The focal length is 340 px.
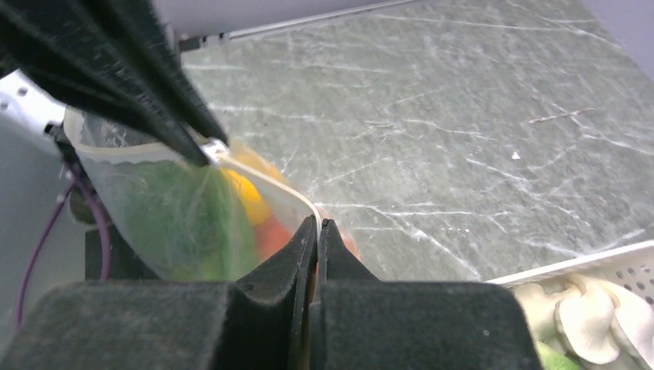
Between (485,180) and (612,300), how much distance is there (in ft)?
0.600

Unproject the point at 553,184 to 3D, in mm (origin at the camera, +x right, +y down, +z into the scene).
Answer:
(293, 2, 441)

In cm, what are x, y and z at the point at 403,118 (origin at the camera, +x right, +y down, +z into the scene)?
(10.3, -9.5, 48.7)

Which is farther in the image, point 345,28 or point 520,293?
point 345,28

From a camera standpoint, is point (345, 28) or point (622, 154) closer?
point (622, 154)

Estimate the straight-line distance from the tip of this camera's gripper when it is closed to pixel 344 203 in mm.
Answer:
282

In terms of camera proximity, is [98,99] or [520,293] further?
[520,293]

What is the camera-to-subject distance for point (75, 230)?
0.409 meters

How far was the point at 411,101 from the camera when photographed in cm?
50.0

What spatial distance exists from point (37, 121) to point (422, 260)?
0.411m

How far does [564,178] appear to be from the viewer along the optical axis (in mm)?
444

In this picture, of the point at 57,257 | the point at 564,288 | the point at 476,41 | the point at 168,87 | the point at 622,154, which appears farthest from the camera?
the point at 476,41

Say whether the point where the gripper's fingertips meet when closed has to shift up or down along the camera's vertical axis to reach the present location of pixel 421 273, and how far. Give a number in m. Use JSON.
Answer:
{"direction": "down", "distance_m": 0.087}

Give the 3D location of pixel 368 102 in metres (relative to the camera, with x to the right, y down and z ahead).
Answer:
(0.053, -0.121, 0.499)

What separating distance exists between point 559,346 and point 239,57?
0.565 m

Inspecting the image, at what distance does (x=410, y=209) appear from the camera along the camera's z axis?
1.399 ft

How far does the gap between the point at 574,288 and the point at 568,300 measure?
0.078 feet

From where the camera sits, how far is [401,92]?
507mm

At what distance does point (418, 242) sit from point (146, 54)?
1.150ft

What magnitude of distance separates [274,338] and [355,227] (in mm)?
369

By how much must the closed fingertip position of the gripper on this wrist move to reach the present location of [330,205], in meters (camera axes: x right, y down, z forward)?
(0.002, 0.009, 0.280)

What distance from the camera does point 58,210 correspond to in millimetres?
417

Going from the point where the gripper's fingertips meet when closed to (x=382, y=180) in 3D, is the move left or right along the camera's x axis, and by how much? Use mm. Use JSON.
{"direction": "right", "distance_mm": 71}

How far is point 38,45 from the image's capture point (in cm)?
12.9

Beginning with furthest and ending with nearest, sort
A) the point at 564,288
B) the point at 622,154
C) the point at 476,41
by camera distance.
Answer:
the point at 476,41 > the point at 622,154 > the point at 564,288

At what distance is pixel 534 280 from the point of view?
32.9 centimetres

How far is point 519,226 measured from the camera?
0.416 meters
